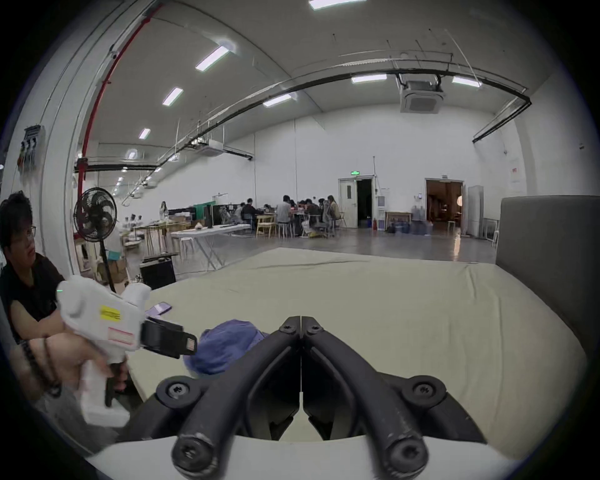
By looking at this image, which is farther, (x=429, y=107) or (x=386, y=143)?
(x=386, y=143)

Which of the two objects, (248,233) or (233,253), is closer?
(233,253)

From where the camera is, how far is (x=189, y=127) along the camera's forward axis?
6289mm

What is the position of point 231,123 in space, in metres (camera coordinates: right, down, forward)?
(-3.345, -5.709, 7.102)

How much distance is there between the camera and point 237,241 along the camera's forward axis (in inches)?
205.85

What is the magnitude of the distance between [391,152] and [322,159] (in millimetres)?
2928

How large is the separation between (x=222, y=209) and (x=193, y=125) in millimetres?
4438

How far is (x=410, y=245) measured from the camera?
13.035 ft

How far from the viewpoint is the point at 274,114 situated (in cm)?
673.1

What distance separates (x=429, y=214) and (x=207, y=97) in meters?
9.569

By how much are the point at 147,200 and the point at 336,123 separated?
1137.7 cm

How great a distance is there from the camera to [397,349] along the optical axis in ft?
1.252

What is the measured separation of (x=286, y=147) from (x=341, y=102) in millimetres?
3336

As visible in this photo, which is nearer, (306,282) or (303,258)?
(306,282)

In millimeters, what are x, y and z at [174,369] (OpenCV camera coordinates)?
(-327, 339, 304)

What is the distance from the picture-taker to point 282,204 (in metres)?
5.113

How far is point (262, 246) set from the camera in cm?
441.5

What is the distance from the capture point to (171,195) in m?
9.300

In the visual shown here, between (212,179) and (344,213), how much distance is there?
8639 millimetres

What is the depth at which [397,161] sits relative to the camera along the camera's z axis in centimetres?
572.2

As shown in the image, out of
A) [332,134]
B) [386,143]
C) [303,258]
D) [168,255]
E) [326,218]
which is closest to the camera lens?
[303,258]

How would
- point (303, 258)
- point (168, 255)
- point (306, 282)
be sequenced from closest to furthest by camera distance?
point (306, 282) → point (303, 258) → point (168, 255)

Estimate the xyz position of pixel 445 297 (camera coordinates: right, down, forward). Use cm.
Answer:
(64.0, 25.0, 58.0)
